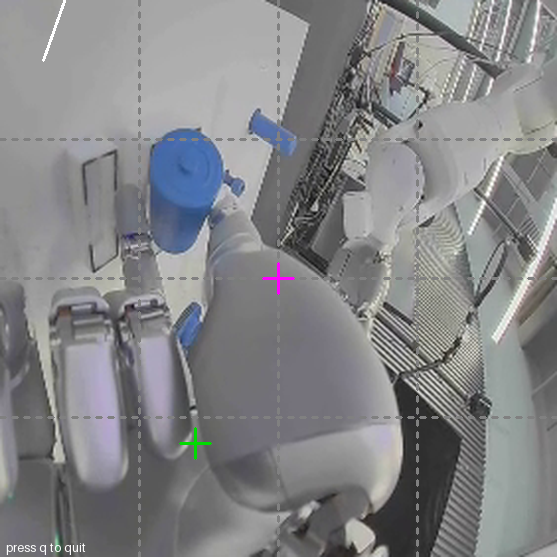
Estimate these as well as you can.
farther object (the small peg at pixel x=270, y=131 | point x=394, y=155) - point x=394, y=155
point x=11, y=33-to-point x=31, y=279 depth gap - 0.049 m
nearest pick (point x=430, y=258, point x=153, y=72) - point x=153, y=72
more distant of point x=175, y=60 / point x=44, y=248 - point x=175, y=60
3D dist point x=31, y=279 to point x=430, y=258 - 2.519 m
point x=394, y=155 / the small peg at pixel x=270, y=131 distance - 0.184 m
